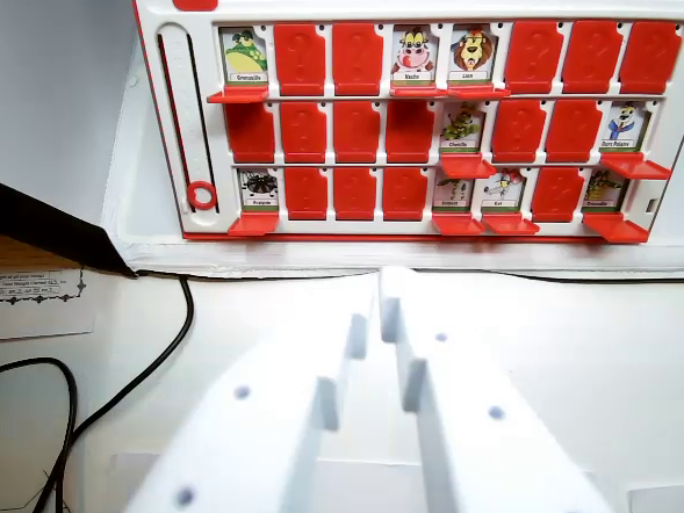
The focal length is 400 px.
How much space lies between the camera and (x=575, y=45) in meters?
0.213

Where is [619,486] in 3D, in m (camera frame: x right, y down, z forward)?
(0.166, 0.139, 0.250)

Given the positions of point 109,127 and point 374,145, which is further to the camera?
point 109,127

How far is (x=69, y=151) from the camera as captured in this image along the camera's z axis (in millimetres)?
245

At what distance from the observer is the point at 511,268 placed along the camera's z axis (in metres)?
0.279

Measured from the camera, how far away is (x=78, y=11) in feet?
0.814

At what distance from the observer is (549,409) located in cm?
26.3

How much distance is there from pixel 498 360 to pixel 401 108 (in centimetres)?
17.4

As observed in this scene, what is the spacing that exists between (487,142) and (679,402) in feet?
0.683

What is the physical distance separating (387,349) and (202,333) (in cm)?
12.8

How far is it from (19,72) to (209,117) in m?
0.094

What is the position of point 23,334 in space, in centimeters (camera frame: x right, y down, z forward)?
(-21.9, 5.4, 27.6)

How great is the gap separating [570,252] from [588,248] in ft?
0.038

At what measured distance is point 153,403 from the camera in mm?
266

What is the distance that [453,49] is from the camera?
8.53 inches

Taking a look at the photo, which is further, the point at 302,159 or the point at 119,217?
the point at 119,217

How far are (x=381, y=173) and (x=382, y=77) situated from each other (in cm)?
5.7

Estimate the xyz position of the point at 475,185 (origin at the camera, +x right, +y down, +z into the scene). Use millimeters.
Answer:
(86, -46, 259)

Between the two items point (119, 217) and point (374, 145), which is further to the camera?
point (119, 217)

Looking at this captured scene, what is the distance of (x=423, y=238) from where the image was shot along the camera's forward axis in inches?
10.84

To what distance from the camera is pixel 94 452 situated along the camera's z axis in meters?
0.258

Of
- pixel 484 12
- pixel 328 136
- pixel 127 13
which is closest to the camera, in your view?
pixel 484 12

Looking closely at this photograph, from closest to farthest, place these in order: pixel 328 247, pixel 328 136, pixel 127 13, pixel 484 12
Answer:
1. pixel 484 12
2. pixel 328 136
3. pixel 328 247
4. pixel 127 13
